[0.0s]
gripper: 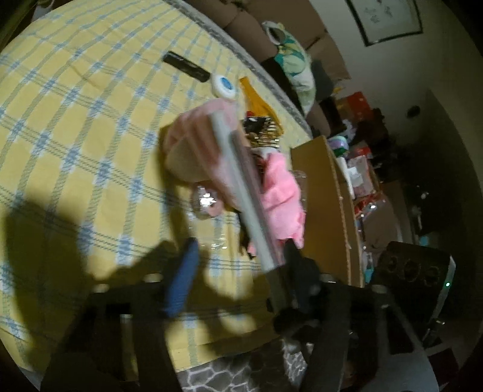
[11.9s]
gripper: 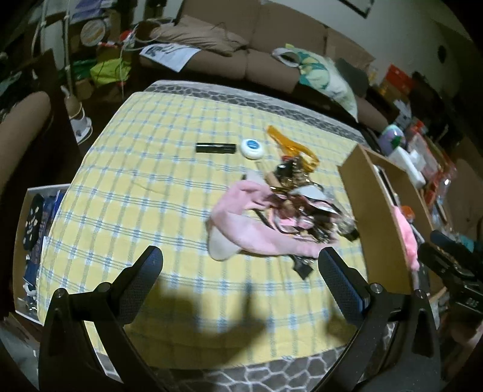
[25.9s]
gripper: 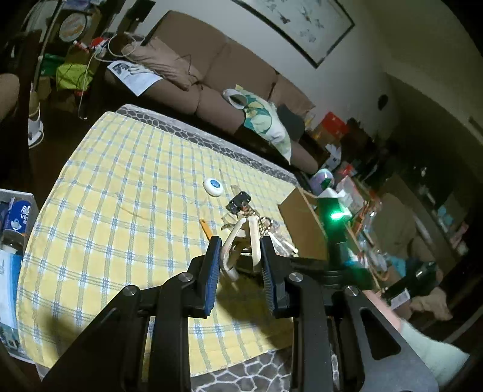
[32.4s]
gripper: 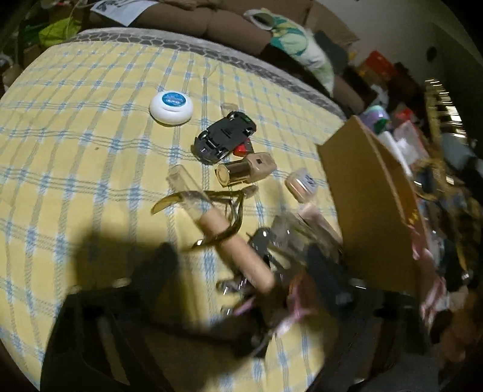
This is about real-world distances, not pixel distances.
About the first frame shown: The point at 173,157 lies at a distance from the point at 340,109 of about eighty-three inches.
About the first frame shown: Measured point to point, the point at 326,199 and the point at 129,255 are twelve inches apart.
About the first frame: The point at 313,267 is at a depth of three inches.
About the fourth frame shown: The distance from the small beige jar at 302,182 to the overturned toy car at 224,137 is four inches.
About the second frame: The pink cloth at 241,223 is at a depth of eight inches.
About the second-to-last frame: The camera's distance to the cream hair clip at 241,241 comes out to five inches.
